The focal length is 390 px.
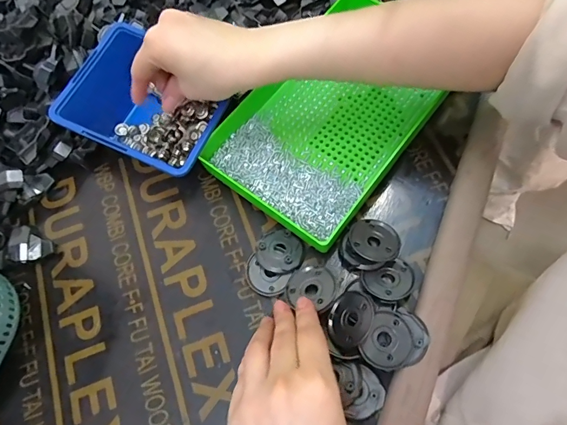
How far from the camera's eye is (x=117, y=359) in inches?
12.98

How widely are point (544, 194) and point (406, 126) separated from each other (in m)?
0.800

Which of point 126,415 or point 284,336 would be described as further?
point 126,415

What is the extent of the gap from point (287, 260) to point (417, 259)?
11.3 centimetres

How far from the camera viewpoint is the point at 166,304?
0.342 metres

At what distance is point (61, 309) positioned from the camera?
347 mm

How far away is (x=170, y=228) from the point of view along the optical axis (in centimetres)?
37.1

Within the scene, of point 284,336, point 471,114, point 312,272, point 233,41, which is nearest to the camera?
point 284,336

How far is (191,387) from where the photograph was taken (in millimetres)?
315

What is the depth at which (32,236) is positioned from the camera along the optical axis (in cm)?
36.5

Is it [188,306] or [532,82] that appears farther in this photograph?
[188,306]

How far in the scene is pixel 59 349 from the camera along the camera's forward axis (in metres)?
0.338

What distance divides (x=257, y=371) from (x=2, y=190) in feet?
0.989

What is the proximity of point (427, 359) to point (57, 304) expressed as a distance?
0.321m

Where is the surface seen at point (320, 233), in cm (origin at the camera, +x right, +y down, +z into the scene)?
(3.1, 1.8, 33.1)

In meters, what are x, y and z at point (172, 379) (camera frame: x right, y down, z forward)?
(-0.091, 0.137, 0.319)

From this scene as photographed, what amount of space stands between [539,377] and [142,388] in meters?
0.302

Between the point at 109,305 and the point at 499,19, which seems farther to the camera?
the point at 109,305

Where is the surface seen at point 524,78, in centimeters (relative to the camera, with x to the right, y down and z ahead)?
(16.7, -9.3, 26.9)

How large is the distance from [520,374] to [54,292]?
396mm

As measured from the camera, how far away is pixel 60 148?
1.255ft

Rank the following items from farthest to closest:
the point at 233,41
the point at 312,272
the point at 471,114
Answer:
the point at 471,114 > the point at 312,272 > the point at 233,41

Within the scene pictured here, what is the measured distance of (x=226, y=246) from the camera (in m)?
0.357
